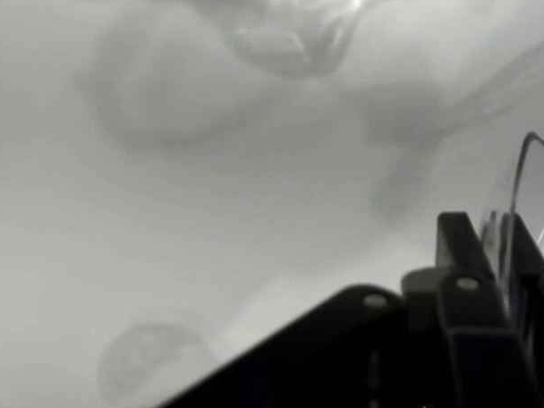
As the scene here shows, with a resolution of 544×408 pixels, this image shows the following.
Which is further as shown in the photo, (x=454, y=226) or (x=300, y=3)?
(x=300, y=3)

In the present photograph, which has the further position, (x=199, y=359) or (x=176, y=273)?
(x=199, y=359)

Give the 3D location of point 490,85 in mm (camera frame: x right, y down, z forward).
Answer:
(107, -58, 309)

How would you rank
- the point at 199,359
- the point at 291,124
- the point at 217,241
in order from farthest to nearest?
the point at 199,359
the point at 217,241
the point at 291,124

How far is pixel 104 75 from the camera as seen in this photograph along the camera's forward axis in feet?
0.936

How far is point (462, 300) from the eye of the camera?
4.70 inches

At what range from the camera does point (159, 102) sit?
0.294m

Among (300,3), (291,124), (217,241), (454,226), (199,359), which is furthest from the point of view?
(199,359)

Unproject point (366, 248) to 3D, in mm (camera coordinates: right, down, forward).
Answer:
(50, 23, 344)

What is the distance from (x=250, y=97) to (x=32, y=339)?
0.164 m

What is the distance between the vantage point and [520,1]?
0.953 feet

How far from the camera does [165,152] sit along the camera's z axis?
0.305 meters

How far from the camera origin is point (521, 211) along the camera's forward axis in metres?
0.346

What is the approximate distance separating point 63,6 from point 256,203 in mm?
120

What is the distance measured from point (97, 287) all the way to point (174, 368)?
0.065 metres

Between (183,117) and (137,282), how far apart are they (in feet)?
0.294

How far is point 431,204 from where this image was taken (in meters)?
0.336

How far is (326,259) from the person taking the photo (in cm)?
34.4

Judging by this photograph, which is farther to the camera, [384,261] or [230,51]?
[384,261]

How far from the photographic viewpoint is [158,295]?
34.2 cm

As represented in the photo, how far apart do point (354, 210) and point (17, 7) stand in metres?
0.174

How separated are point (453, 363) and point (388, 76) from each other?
22.4cm

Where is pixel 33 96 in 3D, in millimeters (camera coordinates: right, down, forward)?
(-97, -45, 286)
